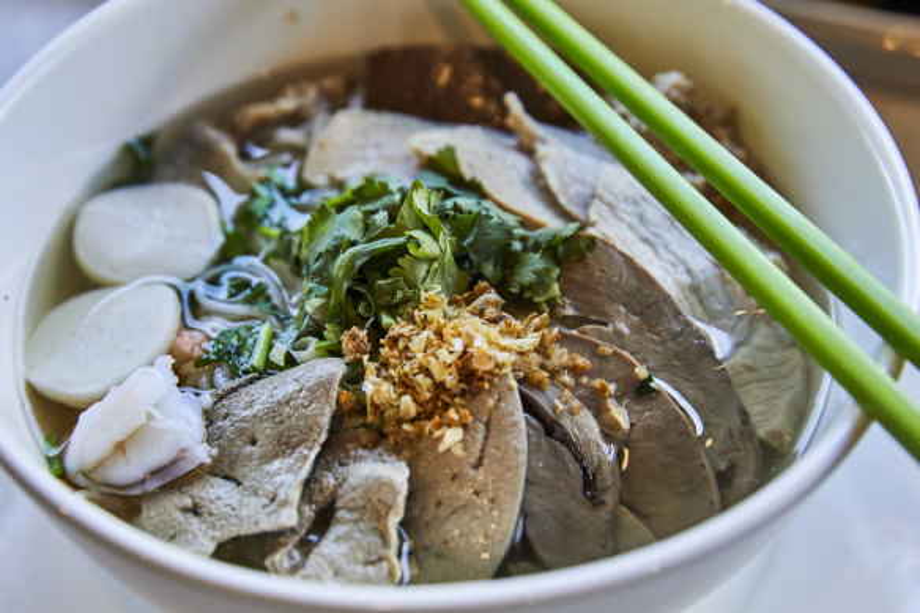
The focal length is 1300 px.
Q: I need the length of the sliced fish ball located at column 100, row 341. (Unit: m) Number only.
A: 0.033
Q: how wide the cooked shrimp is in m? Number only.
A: 0.025
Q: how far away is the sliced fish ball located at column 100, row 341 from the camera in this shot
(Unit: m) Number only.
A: 0.252
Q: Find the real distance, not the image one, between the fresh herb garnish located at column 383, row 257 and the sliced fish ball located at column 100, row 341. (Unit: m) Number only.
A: 0.060
